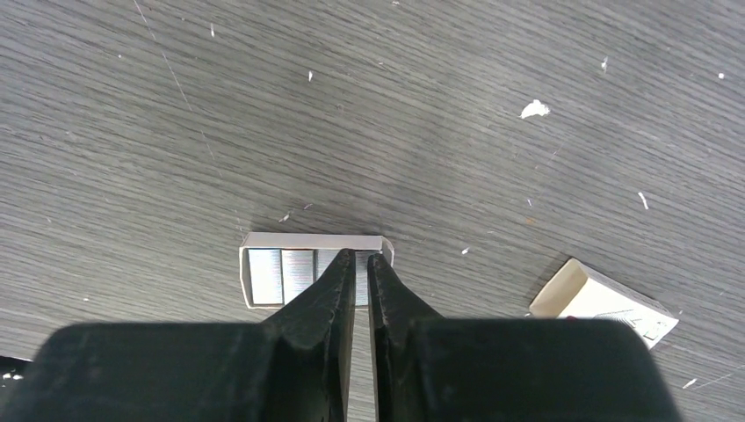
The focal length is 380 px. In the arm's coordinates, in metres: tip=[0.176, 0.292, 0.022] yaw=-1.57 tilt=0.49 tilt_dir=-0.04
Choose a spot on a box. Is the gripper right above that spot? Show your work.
Box: pixel (581, 294)
Spot straight below the gripper: (360, 246)
Gap right in the picture ≈ 0.091 m
Gap up in the picture ≈ -0.016 m
Picture right, in the arm's axes = (cos(yaw), sin(yaw)) = (cos(-1.57), sin(-1.57)) = (0.001, -1.000)
Picture up, in the arm's axes = (-sin(yaw), cos(yaw)) = (1.000, 0.001)
Move = gap right * picture right + gap up * picture up = 0.091 * (0.001, -1.000) + (-0.016) * (1.000, 0.001) = (-0.016, -0.091) m
New position = tip + move = (0.176, 0.292) + (-0.016, -0.091) = (0.160, 0.201) m
Length of the move = sqrt((-0.016)^2 + (-0.091)^2) = 0.092 m
Lined up (within 0.02 m)? 0.092 >= 0.02, so no
